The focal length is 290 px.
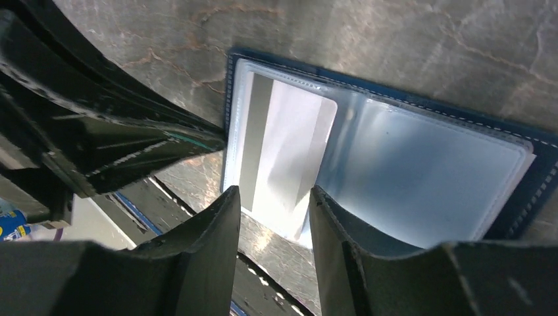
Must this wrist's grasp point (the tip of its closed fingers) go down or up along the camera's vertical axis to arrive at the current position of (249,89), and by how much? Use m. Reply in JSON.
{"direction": "up", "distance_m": 0.055}

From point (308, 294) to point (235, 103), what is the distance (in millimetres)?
143

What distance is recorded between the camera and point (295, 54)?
0.480 ft

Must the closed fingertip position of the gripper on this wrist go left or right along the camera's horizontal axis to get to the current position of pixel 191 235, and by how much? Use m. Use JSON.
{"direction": "left", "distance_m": 0.024}

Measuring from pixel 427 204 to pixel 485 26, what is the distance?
7.3 cm

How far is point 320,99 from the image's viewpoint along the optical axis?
0.137 m

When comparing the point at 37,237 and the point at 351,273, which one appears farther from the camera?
the point at 37,237

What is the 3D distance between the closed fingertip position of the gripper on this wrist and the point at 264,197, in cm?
2.8

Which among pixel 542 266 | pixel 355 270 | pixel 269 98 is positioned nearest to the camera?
pixel 542 266

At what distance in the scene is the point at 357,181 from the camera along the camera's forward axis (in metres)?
0.143

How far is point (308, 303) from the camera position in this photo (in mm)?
207

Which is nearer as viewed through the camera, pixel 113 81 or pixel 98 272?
pixel 98 272

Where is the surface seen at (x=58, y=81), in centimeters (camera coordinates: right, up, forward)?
(-8.3, 2.9, 10.7)

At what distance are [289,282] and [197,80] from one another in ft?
0.521

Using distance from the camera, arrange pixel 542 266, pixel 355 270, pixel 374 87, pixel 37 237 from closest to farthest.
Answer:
pixel 542 266
pixel 355 270
pixel 374 87
pixel 37 237

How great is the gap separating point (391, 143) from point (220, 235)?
0.283 feet

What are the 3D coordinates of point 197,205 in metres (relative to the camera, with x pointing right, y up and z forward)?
(-0.068, -0.040, 0.243)

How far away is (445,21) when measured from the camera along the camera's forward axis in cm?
10.8

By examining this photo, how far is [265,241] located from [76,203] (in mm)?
343

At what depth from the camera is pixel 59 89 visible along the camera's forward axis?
0.347 ft

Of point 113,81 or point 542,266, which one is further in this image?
point 113,81

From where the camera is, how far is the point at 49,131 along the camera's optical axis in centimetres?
11.5

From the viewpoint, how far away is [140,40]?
210 mm

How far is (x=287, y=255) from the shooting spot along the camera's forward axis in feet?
0.661

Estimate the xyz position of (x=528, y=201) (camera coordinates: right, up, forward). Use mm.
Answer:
(100, -17, 113)

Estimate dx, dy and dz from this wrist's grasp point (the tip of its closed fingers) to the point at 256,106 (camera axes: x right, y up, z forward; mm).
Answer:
(-10, 45, 8)

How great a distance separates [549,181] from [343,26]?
103 millimetres
